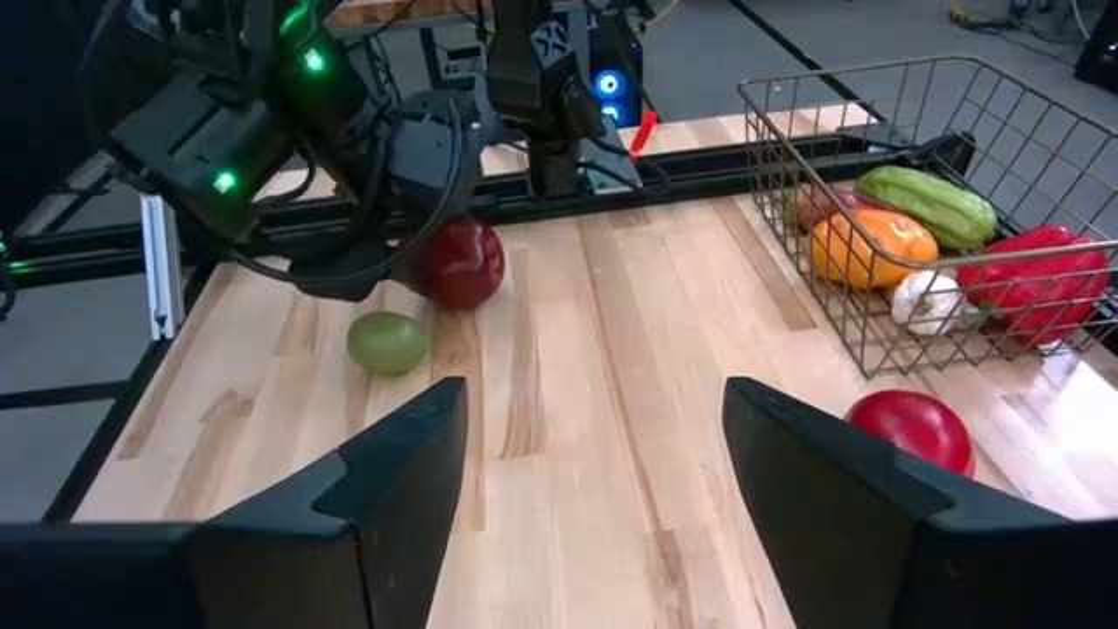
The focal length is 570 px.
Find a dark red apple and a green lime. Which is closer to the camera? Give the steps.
Dark red apple: at (902, 416), depth: about 30.8 cm
Green lime: at (386, 341), depth: about 41.8 cm
Comparison: 30.8 < 41.8
Closer: dark red apple
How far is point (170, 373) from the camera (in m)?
0.47
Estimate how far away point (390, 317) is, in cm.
43.1
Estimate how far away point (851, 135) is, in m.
0.62
